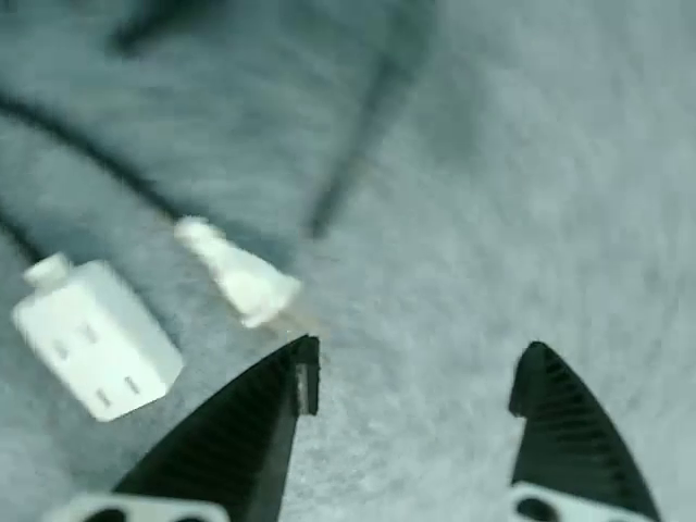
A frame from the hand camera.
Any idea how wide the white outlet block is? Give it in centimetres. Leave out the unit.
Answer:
3.7
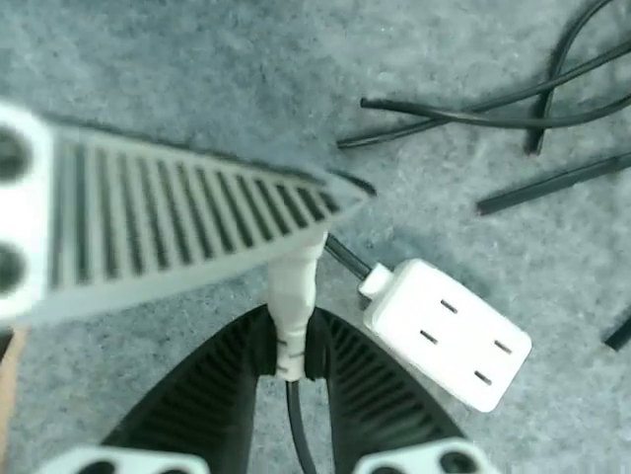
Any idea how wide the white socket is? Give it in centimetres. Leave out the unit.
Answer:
3.0
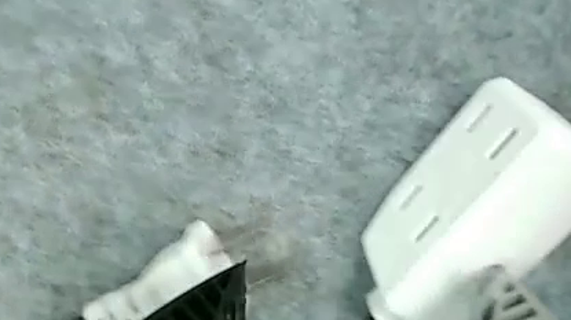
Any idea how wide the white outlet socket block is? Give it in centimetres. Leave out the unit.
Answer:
3.3
